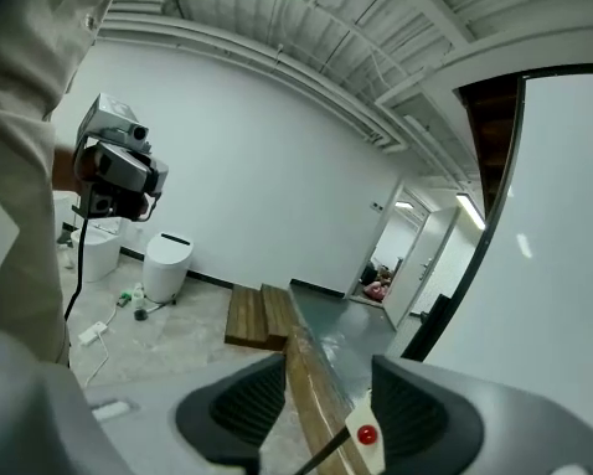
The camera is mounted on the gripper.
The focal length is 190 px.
**Question:** Tell me the distance between the camera and the holder at [361, 419].
**Answer:** The holder at [361, 419] sits about 20 cm away.

**Question:** which is nearer, the surface at [235, 274] or the surface at [200, 356]
**Answer:** The surface at [200, 356], it seems.

**Question:** Assess if the surface at [344, 298] is at a larger distance from the camera than the surface at [366, 359].
**Answer:** Yes

**Question:** Is the surface at [339, 242] at less than 100 cm from the camera?
**Answer:** No

**Question:** what is distance of the surface at [372, 306] to the camera
**Answer:** Approximately 289 cm.

**Question:** What's the camera depth reading for the surface at [315, 246]?
**Answer:** The surface at [315, 246] sits about 243 cm away.

